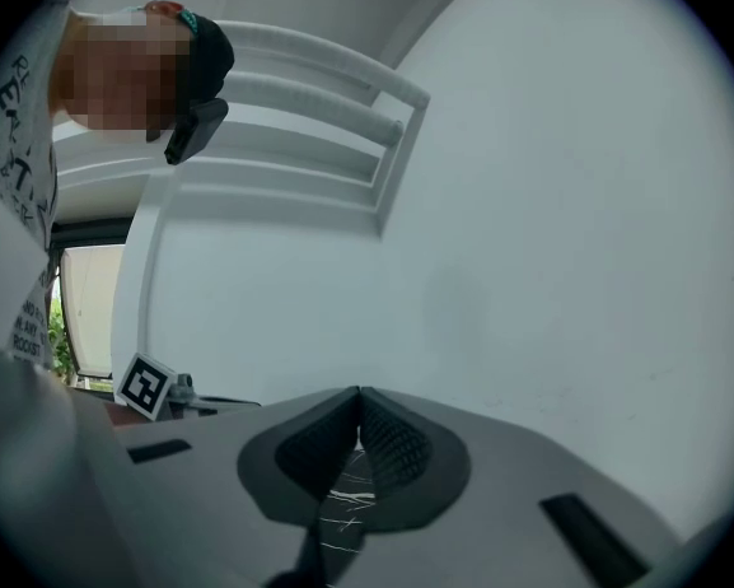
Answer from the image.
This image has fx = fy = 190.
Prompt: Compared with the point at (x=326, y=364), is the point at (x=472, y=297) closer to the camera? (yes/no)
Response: Yes

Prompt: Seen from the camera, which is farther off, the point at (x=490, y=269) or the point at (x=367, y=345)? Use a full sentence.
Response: Comparing the point at (x=490, y=269) with the point at (x=367, y=345), the object at greater depth is the point at (x=367, y=345).

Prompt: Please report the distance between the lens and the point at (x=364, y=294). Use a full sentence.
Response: The distance between the lens and the point at (x=364, y=294) is 32.2 inches.

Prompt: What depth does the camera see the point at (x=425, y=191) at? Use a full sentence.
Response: Looking through the camera, the point at (x=425, y=191) is about 26.5 inches away.

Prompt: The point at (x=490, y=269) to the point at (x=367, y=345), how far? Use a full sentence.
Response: The vector from the point at (x=490, y=269) to the point at (x=367, y=345) has a length of 20.6 inches.

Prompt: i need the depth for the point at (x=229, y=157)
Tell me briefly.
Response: The depth at the point at (x=229, y=157) is 25.7 inches.

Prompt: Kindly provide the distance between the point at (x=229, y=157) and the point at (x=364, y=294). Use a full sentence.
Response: The real-world distance between the point at (x=229, y=157) and the point at (x=364, y=294) is approximately 35.7 inches.

